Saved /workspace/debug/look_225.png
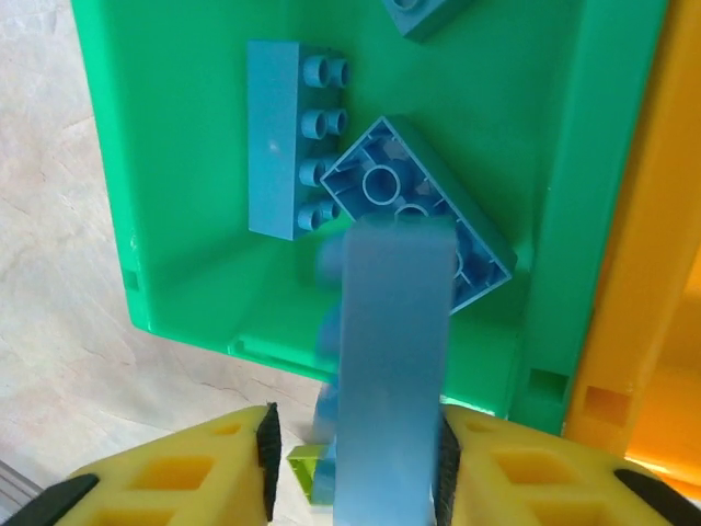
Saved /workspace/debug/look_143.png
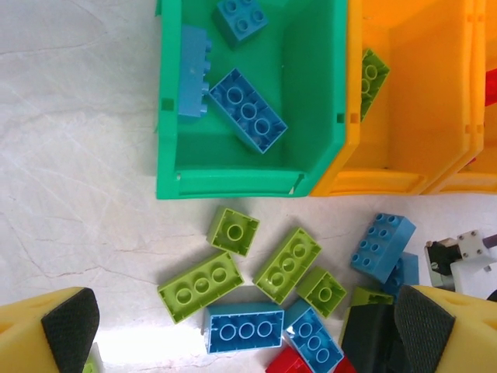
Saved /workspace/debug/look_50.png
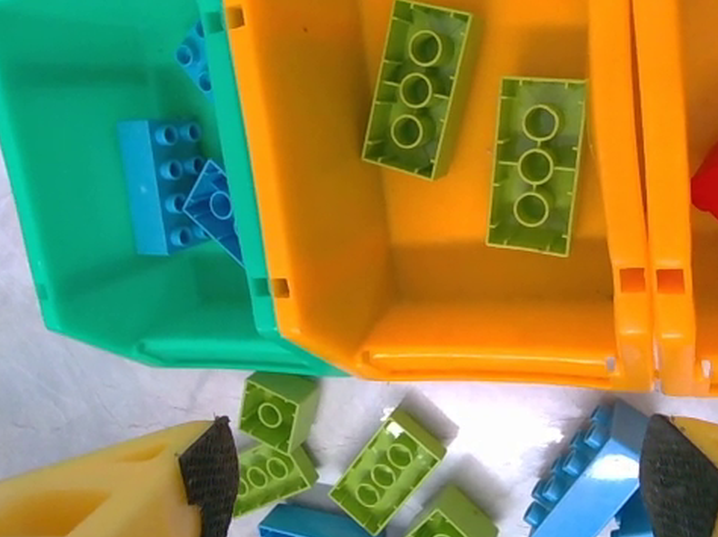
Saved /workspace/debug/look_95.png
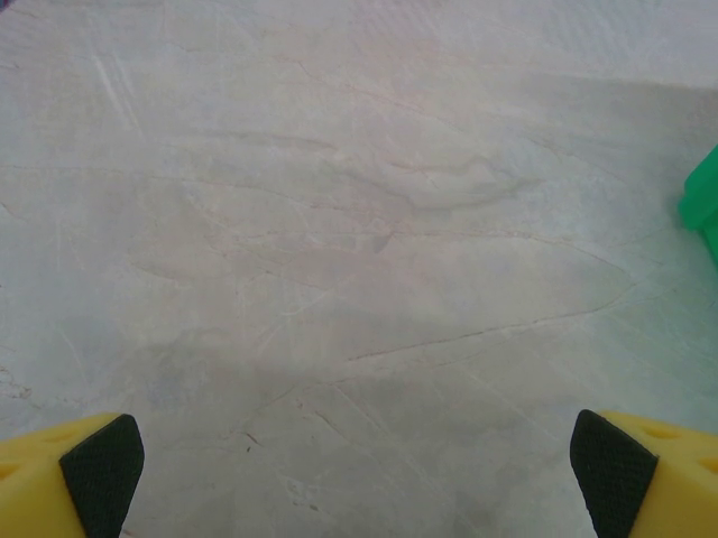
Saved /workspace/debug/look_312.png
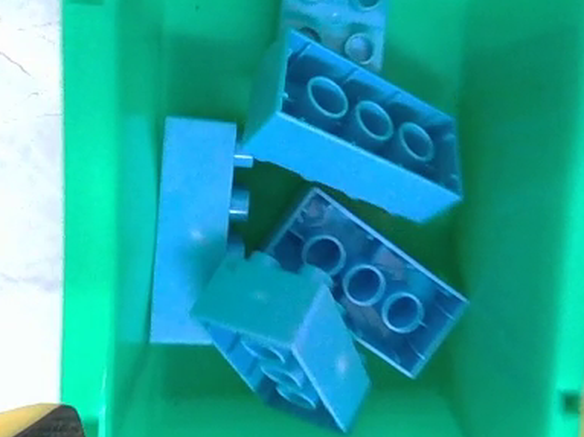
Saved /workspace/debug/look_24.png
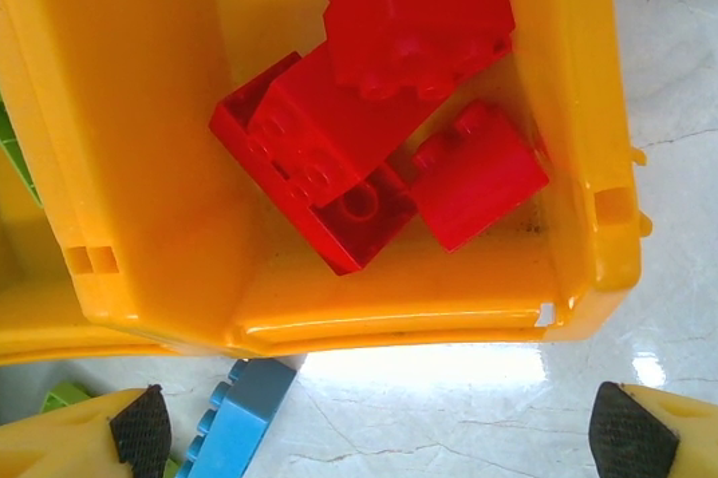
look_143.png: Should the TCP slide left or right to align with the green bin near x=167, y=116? Left.
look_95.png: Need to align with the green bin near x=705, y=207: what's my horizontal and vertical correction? 0.144 m to the right and 0.017 m up.
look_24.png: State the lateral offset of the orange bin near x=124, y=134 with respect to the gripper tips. 0.062 m to the left.
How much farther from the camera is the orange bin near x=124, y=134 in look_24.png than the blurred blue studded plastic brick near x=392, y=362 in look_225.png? 0.052 m.
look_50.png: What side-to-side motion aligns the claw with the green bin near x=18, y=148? 0.168 m to the left.
